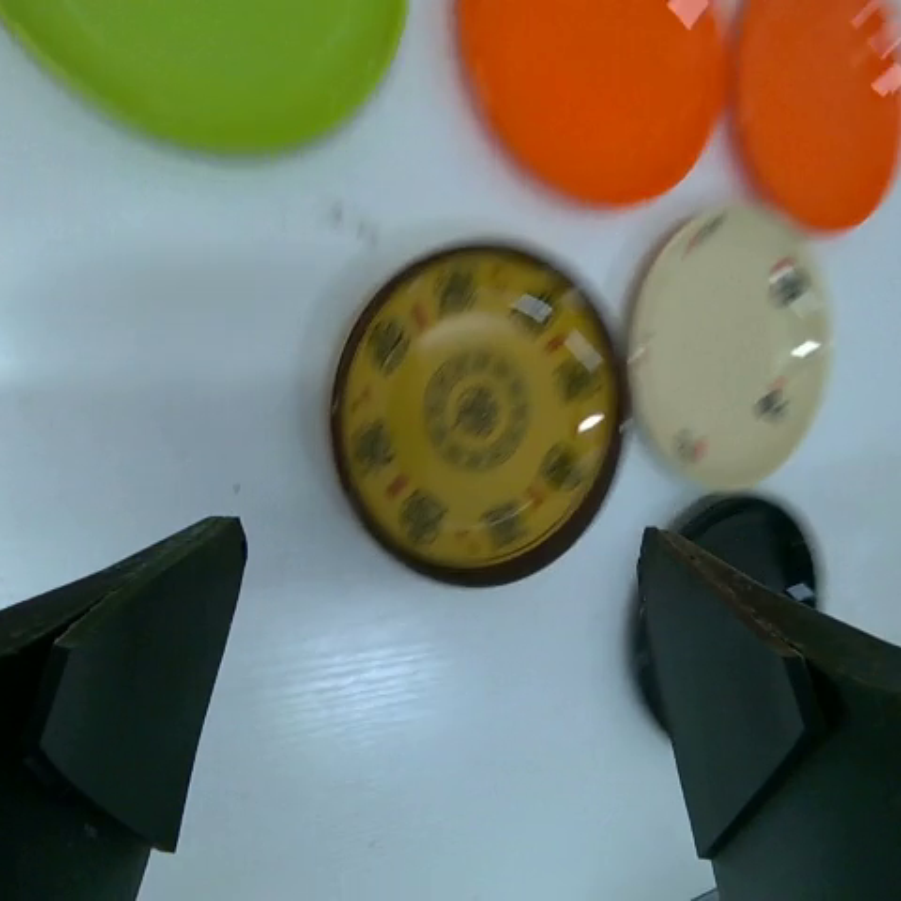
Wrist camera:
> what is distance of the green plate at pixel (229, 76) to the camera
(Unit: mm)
258
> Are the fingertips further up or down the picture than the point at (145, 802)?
up
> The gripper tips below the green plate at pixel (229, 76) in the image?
yes
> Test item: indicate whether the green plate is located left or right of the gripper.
left
